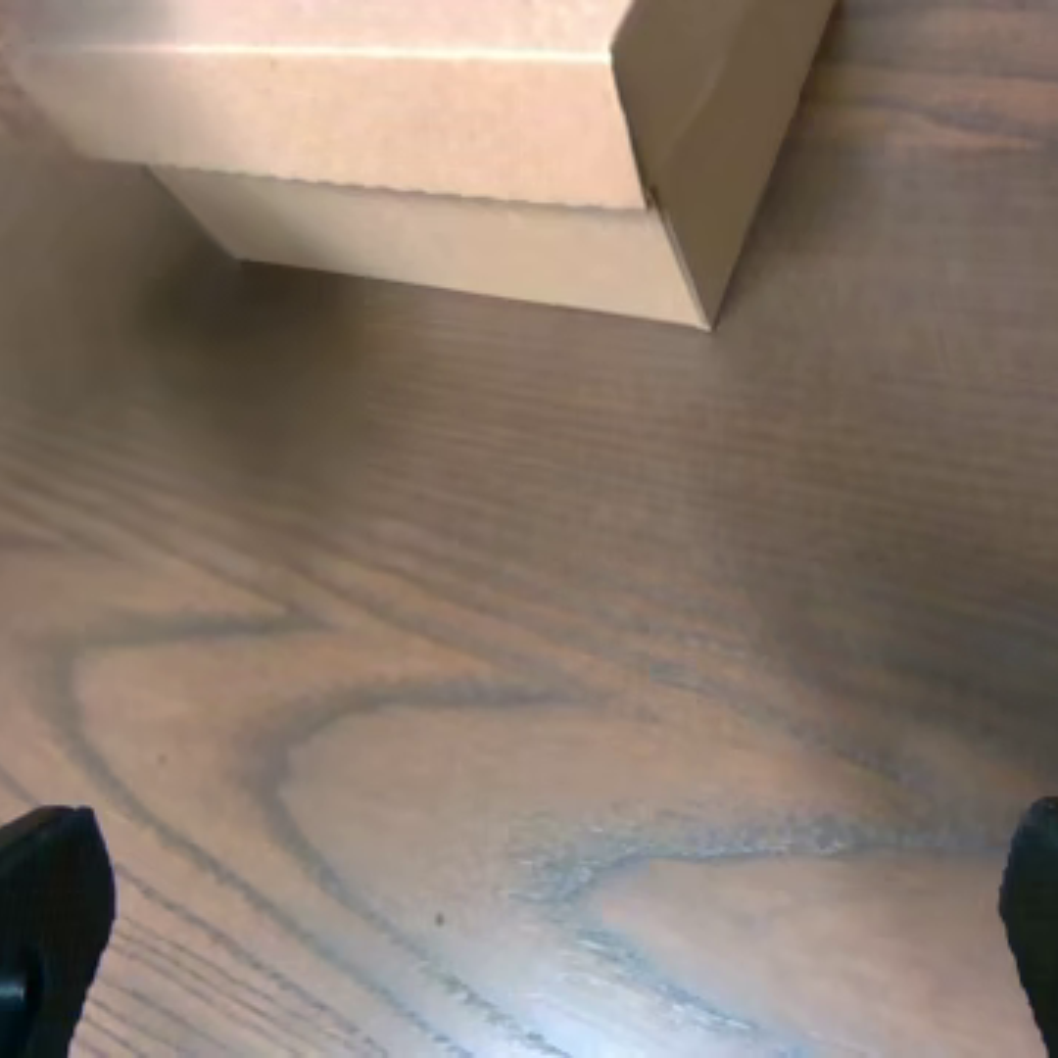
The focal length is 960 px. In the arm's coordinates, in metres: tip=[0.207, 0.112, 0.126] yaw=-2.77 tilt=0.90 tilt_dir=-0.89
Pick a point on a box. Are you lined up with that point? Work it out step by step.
Box: pixel (512, 148)
Where the gripper would land if lowered straight down: (769, 916)
Error right in the image ≈ -0.030 m
Error up in the image ≈ 0.158 m
Image right, in the arm's axes = (cos(yaw), sin(yaw)) = (cos(-2.77), sin(-2.77)) = (-0.932, -0.363)
Image up, in the arm's axes = (-sin(yaw), cos(yaw)) = (0.363, -0.932)
Move = error right * image right + error up * image up = -0.030 * (-0.932, -0.363) + 0.158 * (0.363, -0.932) = (0.085, -0.136) m
Target = tip + move = (0.207, 0.112) + (0.085, -0.136) = (0.292, -0.024) m
Distance to move = sqrt(0.085^2 + (-0.136)^2) = 0.160 m
Lined up (within 0.02 m)? 0.160 >= 0.02, so no
